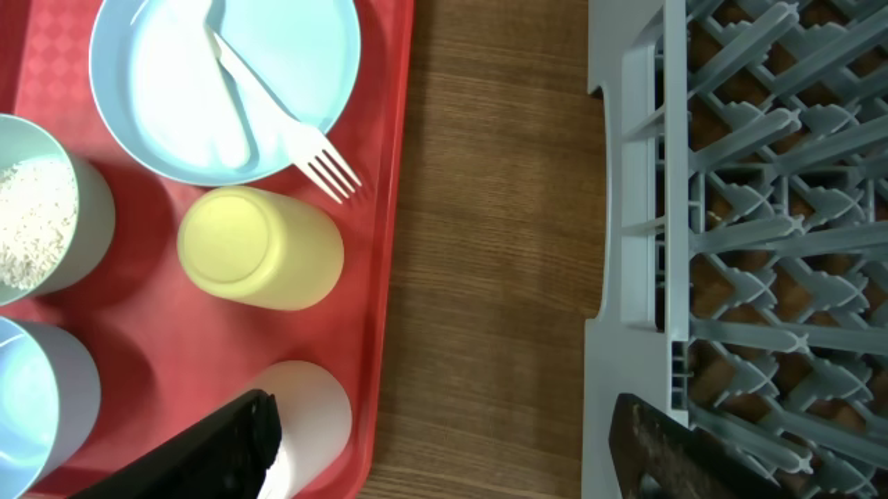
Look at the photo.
(1) Is the dishwasher rack @ (749, 208) on the right-hand or left-hand side of the red tray @ (391, 165) in this picture?
Options: right | left
Solution: right
(2) If the gripper travels 8 cm the way it's pointing, do its fingertips pass the point level with the dishwasher rack @ (749, 208)?
Options: No | Yes
Solution: No
